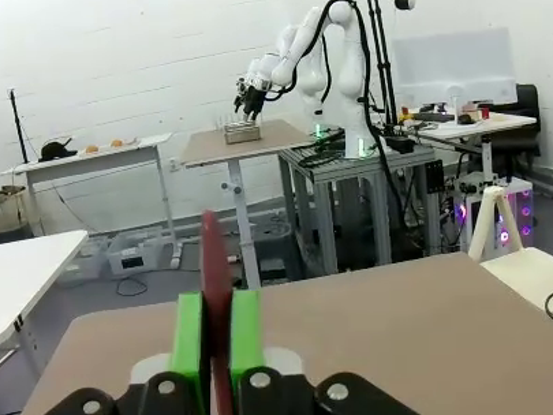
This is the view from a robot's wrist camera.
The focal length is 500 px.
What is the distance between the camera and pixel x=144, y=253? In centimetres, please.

Pixel x=144, y=253 sits about 367.1 centimetres away.

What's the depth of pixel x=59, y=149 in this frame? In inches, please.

139.0 inches from the camera.

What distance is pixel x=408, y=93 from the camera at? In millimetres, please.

2719 millimetres from the camera.

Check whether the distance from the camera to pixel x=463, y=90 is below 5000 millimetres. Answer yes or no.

Yes.

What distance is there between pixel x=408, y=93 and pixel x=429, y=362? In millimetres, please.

2450 millimetres

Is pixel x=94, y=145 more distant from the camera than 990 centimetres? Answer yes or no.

No.

